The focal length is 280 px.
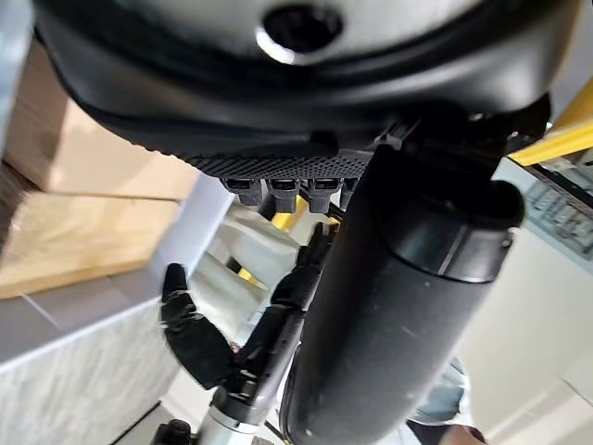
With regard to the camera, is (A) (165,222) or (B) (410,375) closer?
(B) (410,375)

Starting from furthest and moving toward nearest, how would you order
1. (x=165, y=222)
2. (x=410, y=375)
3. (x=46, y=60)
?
(x=165, y=222), (x=46, y=60), (x=410, y=375)

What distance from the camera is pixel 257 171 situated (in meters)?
0.09

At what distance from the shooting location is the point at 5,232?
36.2 cm

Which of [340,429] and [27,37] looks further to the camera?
[27,37]

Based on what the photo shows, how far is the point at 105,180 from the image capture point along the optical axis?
1.424 feet

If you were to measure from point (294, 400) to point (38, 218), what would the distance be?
1.579 ft

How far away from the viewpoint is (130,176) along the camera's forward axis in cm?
47.0

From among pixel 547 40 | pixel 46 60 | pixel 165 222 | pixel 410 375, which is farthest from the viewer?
pixel 165 222

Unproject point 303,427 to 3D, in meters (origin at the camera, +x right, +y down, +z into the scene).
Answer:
(-0.002, 0.063, 0.091)

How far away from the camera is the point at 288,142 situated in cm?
5.9

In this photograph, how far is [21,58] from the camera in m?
0.21

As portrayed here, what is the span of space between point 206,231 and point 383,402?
0.62m

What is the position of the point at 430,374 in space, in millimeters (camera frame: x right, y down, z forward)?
(31, 36, 72)

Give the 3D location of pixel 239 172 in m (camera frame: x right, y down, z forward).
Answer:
(-0.023, -0.019, 0.090)

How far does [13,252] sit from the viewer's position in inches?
15.05

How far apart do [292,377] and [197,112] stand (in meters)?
0.09

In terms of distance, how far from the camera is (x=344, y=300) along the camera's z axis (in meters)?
0.07

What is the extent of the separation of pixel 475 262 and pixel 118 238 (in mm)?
625

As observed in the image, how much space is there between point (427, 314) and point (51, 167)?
0.47 meters

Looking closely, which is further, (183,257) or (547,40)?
(183,257)

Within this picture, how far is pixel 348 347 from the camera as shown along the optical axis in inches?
2.78
